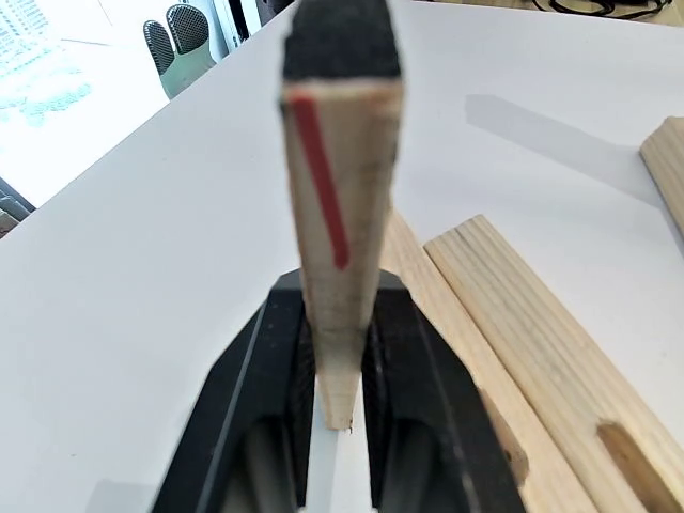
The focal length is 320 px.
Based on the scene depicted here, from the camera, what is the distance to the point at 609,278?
15.5 cm

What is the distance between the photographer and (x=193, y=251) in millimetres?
188

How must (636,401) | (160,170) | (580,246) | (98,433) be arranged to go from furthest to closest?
1. (160,170)
2. (580,246)
3. (98,433)
4. (636,401)

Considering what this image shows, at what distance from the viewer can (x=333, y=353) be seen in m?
0.072

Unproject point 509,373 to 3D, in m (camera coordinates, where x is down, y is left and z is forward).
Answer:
(0.040, -0.062, 0.119)

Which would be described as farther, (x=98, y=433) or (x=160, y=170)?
(x=160, y=170)

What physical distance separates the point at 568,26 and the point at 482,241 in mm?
308

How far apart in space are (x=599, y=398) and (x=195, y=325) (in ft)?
0.551

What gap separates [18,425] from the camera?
13.9 cm

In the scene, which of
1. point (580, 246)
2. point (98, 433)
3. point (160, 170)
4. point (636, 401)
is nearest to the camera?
point (636, 401)

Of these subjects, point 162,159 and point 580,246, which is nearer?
point 580,246

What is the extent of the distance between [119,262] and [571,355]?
226 mm

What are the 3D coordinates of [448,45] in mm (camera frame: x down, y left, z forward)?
(-204, -101, 302)

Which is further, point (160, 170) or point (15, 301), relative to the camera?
point (160, 170)

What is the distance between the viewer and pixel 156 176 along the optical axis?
23.0 cm

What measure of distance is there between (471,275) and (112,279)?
189 millimetres

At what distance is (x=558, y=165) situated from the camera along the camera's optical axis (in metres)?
0.201

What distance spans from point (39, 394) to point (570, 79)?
393 mm

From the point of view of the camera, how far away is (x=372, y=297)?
6.0cm

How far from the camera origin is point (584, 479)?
98mm

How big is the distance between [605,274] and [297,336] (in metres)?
0.165

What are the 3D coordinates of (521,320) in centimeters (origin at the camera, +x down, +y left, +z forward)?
(2.2, -7.2, 12.8)

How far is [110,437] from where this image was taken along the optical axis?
134 mm
